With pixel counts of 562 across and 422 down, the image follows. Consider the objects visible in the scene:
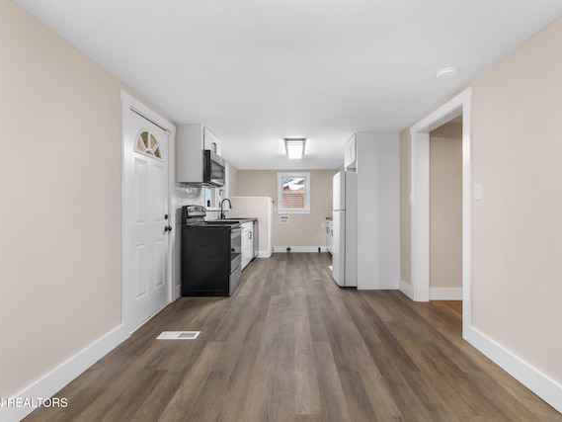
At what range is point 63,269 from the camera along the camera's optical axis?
6.88ft

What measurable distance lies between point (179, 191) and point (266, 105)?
1690 mm

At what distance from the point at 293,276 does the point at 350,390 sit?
11.4ft

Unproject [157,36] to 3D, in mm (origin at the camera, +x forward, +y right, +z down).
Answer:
(2035, -771, -1096)

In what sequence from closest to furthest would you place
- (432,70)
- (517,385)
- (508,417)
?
(508,417) < (517,385) < (432,70)

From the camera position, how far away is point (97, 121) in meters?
2.46

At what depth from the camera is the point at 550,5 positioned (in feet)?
5.36

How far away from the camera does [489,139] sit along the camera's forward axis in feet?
7.79

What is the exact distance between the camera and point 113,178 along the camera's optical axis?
8.71 feet

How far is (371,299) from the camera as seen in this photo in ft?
12.9

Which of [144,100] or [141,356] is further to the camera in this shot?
[144,100]

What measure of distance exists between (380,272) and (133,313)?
3.10m

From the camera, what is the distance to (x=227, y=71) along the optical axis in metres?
2.53

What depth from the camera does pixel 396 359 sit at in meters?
2.33

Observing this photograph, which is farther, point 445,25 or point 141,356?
point 141,356

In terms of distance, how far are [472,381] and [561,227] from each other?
3.61 ft

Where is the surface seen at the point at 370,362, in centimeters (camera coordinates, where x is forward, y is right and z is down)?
(228, 65, 109)

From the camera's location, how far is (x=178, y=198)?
415 centimetres

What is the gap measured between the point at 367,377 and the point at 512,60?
2.35m

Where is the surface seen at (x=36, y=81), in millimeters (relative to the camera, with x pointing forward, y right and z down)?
(1874, -1388, -735)

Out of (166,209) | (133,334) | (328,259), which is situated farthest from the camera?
(328,259)

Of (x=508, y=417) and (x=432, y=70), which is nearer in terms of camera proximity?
(x=508, y=417)

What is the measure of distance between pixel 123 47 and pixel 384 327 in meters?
3.10
